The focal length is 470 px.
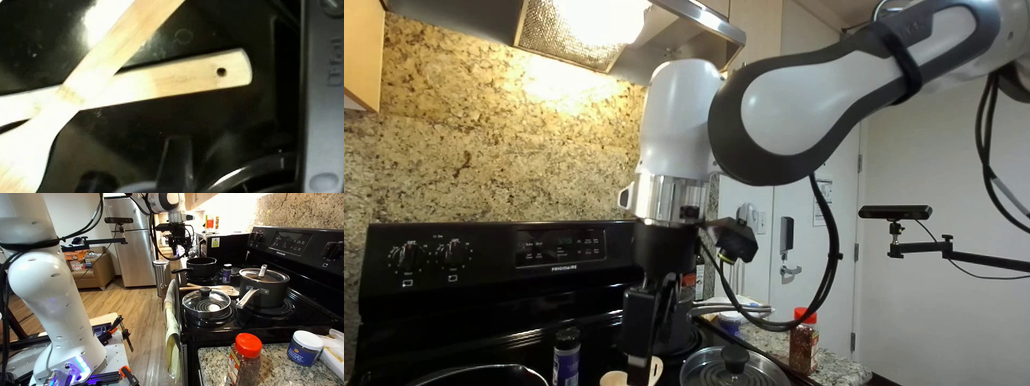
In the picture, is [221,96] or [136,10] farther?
[221,96]

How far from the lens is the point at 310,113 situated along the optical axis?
22.9 centimetres

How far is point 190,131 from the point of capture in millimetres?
365

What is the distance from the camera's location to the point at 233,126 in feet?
1.178

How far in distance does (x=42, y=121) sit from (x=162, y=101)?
86 mm

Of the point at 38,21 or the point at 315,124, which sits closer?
the point at 315,124

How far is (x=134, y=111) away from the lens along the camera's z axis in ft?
1.193

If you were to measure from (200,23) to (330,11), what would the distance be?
13.0cm

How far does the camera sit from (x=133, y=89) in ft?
1.118

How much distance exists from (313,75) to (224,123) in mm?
145

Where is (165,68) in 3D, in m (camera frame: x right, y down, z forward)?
(-0.004, -0.019, 0.332)

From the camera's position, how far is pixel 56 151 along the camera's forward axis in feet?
1.269

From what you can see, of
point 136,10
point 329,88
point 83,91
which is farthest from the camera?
point 83,91

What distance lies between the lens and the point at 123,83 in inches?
13.37

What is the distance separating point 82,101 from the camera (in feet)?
1.123

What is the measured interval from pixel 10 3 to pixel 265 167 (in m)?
0.217

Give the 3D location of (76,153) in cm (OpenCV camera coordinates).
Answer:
(-7.4, 4.5, 38.6)

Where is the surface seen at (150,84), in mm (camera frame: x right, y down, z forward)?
(-14, -9, 338)

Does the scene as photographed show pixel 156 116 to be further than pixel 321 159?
Yes

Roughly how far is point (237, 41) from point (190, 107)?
0.207 feet

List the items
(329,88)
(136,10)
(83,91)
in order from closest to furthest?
(329,88), (136,10), (83,91)

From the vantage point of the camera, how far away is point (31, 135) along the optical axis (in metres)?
0.361
